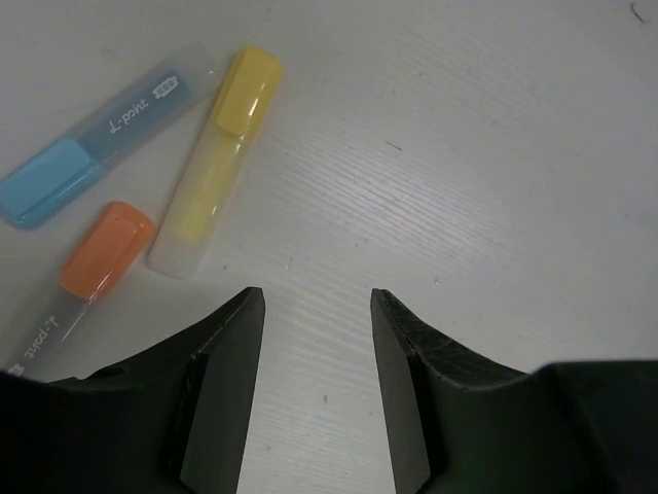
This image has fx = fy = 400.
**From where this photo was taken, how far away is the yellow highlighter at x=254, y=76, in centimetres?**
19.3 cm from the camera.

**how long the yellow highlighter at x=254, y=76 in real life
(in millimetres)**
Estimated 119 mm.

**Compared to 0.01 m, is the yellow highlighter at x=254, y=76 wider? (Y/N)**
Y

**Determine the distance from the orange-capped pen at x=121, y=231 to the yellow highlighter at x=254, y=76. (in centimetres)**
I'd say 9.5 cm.

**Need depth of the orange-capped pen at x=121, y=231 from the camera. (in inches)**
The depth is 7.1 in.

